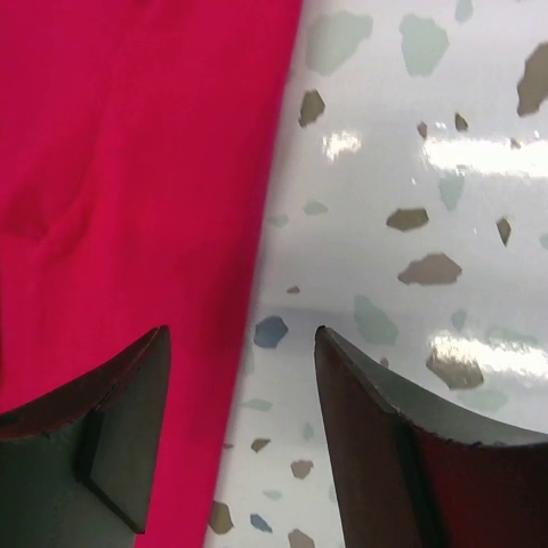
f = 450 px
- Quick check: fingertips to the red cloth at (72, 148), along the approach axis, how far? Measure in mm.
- About 71 millimetres
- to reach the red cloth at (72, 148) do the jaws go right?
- No
